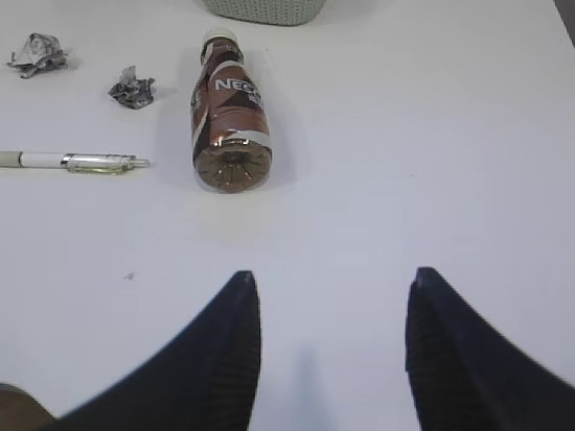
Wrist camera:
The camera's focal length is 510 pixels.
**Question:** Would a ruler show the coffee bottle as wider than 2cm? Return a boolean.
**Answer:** True

